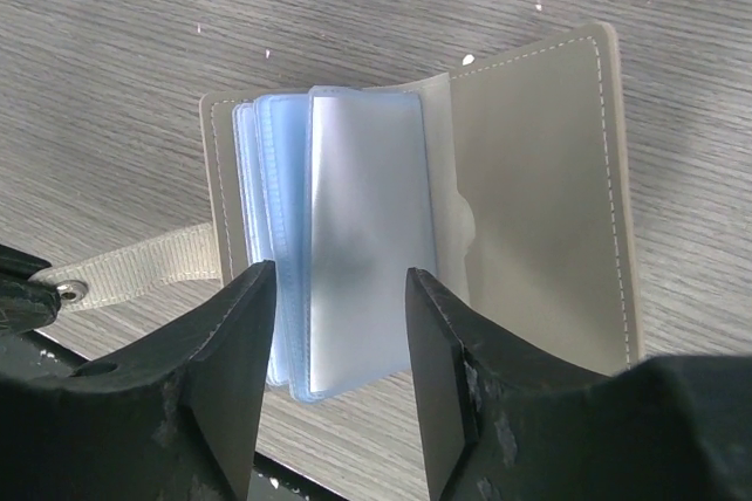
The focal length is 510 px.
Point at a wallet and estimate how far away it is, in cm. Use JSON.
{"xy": [455, 178], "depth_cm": 17.4}
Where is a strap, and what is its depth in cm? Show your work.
Pixel: (114, 278)
Opposite edges: (120, 248), (133, 297)
Size in the image = √((133 - 120)² + (297 - 248)²) = 51 px
Physical size ≈ 1.7 cm
Depth = focal length · physical size / size in the image = 510 · 1.7 / 51 = 17.0 cm
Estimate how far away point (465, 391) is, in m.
0.076
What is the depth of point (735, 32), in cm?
15.8
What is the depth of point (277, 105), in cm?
14.4
